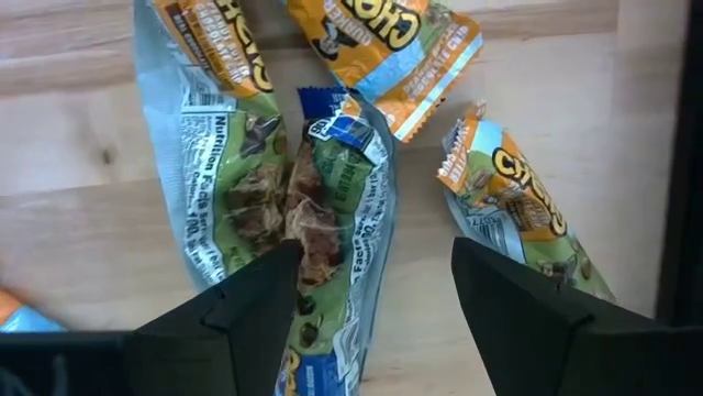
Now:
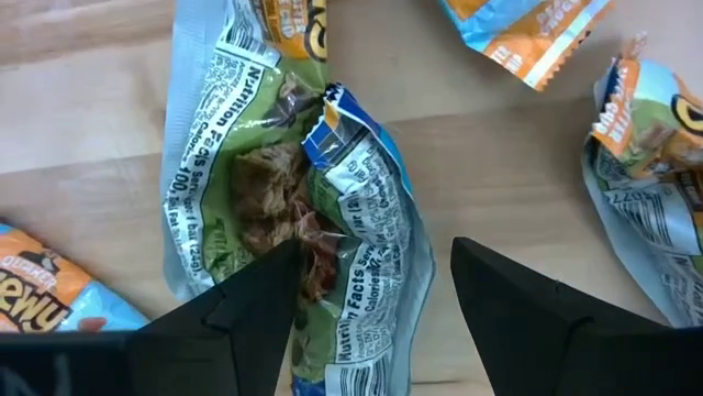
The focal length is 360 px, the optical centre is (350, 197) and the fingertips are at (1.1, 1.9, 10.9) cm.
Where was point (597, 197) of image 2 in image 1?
[461, 221]
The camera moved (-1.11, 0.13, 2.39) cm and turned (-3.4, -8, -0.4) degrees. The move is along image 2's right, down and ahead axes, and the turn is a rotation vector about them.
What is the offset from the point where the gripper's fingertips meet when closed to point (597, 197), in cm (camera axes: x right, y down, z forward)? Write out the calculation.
Same point in image 1: (461, 221)
Lens distortion: small
Without the rotation = (461, 221) rotated by (3.4, 8, 0.4) degrees = (518, 201)
Disparity in x = 518 - 597 = -79 px
Pixels from centre = 518 - 350 = 168 px
Depth = (focal length · move right - pixels from centre · move ahead) / disparity = (360 · (-1.11) - 168 · 2.39) / (-79) = (-399.6 - 401.52) / (-79) = -801.12 / (-79) = 10.1 cm
Right of the camera = (x - centre x) · depth / focal length = (597 - 350) · 10.1 / 360 = 6.9 cm
Down from the camera = (y - centre y) · depth / focal length = (197 - 197) · 10.1 / 360 = 0.0 cm
Offset = (right, down, depth) - fingertips = (6.9, 0.0, 10.1) - (1.1, 1.9, 10.9) = (5.8, -1.9, -0.8) cm
Between the fingers? no
